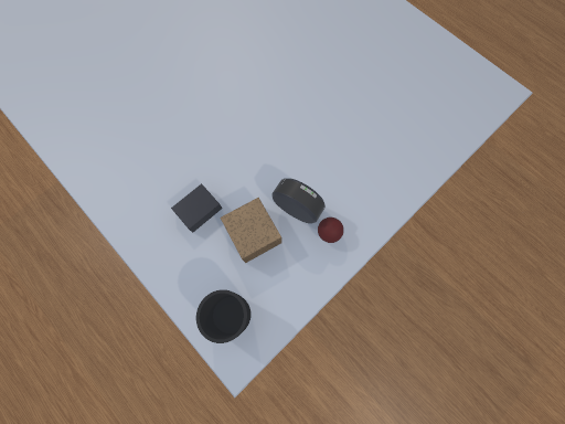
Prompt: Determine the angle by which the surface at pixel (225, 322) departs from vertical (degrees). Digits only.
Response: 90

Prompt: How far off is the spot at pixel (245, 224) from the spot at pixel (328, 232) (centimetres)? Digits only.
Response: 13.1

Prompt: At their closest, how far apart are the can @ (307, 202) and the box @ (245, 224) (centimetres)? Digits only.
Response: 1.9

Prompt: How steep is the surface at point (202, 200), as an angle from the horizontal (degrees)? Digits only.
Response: 0

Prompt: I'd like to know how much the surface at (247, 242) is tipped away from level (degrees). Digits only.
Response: 0

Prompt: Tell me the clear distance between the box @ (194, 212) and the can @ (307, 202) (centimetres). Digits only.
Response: 8.9

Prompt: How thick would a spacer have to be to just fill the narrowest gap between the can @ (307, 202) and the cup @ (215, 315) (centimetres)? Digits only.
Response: 15.5

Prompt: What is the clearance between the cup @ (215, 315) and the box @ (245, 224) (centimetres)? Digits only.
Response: 5.0

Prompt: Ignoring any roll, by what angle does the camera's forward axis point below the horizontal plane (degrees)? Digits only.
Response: 74

